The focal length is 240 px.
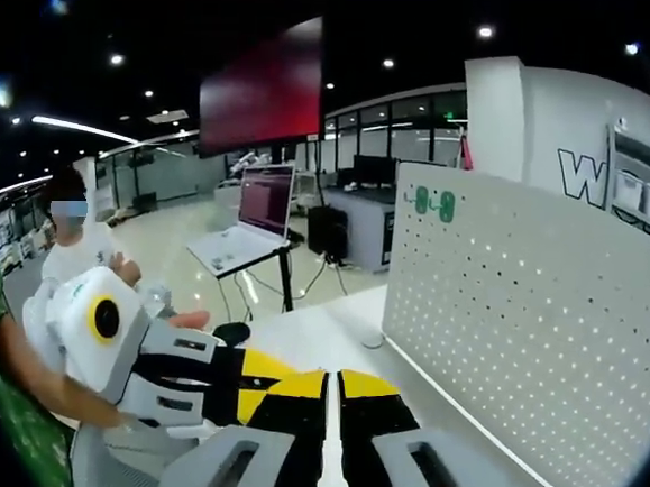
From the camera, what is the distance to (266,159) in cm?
422.8

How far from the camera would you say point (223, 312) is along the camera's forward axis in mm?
1923

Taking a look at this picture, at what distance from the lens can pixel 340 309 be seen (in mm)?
601

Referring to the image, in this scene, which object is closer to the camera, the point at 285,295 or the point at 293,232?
the point at 285,295

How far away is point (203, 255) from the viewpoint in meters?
0.693

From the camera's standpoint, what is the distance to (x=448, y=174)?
289mm

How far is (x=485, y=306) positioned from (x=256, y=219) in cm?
75.9

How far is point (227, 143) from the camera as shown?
696mm

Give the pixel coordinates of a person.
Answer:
(76,247)

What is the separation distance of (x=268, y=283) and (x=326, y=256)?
0.716 meters

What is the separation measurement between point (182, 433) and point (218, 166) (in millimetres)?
6242

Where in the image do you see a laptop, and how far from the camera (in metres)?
(263,201), 0.798 metres

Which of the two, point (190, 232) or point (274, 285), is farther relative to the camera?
point (190, 232)

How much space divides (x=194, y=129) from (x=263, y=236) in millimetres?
5837

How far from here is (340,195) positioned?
8.884ft

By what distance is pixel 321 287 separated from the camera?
7.404 feet

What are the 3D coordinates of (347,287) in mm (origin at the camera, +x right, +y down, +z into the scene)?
(214, 422, 2228)

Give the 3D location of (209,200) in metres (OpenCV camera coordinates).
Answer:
(-3.060, -1.185, 5.708)

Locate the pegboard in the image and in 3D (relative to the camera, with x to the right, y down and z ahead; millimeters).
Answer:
(509,355), at (242, 142, 215)

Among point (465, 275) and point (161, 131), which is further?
point (161, 131)
